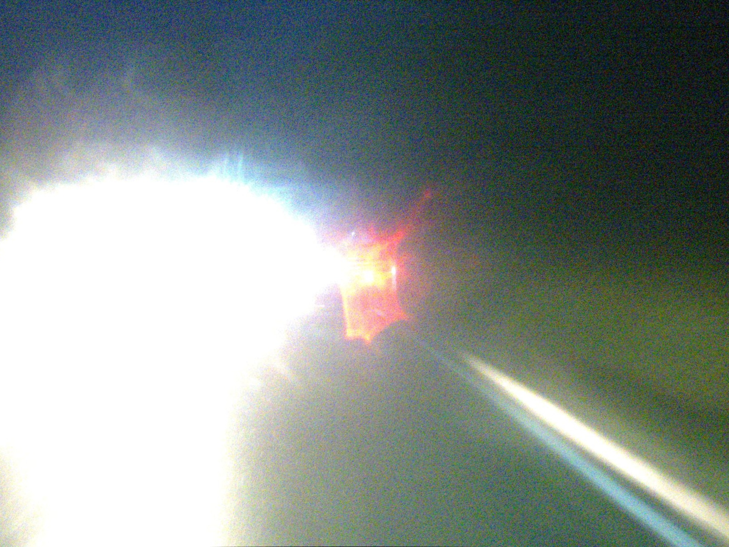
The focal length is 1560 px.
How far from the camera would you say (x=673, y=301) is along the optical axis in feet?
65.9

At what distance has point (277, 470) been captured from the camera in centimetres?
1079

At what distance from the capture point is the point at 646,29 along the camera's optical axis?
3253 centimetres

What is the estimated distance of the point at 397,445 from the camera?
12245 millimetres

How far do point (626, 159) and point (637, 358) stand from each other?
1734cm

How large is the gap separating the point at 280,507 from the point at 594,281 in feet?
57.3

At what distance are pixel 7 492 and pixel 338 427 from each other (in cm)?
447

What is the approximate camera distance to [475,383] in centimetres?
1802

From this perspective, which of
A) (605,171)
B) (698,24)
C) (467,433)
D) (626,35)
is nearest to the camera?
(467,433)

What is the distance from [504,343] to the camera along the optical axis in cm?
2323

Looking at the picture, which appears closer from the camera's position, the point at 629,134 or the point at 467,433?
the point at 467,433

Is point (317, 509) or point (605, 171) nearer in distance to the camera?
point (317, 509)

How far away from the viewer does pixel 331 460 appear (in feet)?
36.3

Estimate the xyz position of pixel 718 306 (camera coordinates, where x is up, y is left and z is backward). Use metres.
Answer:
(-0.37, -4.03, -17.82)

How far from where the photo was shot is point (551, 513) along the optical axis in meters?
9.12

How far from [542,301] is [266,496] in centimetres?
1706

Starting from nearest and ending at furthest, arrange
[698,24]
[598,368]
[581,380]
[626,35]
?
[581,380]
[598,368]
[698,24]
[626,35]

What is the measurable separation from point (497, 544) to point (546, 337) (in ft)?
49.7

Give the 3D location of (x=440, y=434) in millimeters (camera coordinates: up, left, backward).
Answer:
(-1274, -606, -12471)

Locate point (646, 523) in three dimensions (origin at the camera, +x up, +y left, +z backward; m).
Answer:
(-1.42, -1.62, -8.98)

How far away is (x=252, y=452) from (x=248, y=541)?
3.54 metres

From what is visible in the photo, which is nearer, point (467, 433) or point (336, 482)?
point (336, 482)

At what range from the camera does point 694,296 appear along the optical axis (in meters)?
19.5
